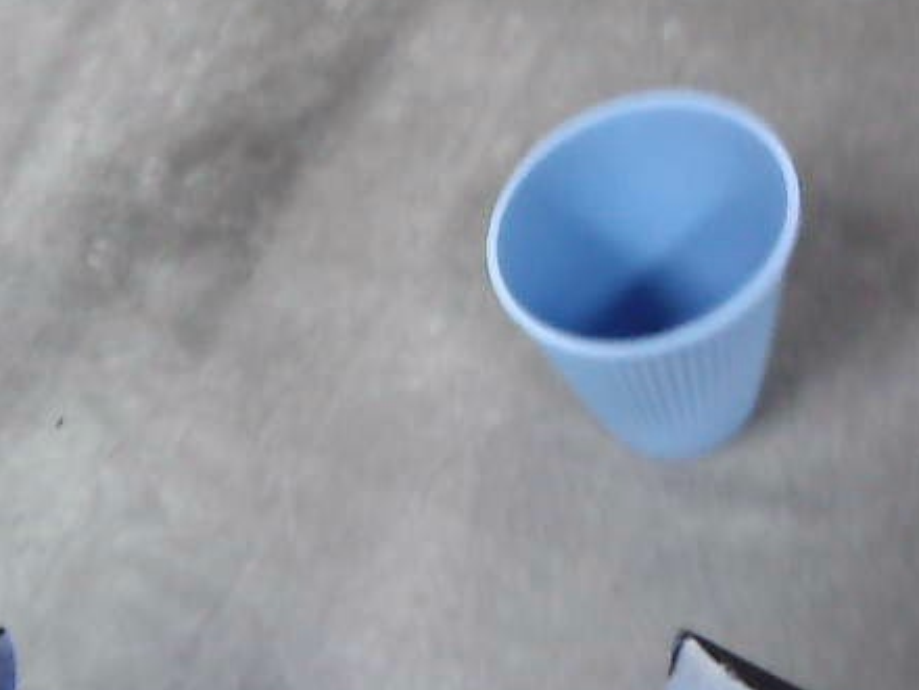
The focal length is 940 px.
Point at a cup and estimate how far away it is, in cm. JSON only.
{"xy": [644, 228], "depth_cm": 31.5}
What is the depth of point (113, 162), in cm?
53.4
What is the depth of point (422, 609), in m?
0.362
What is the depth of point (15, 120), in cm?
58.6
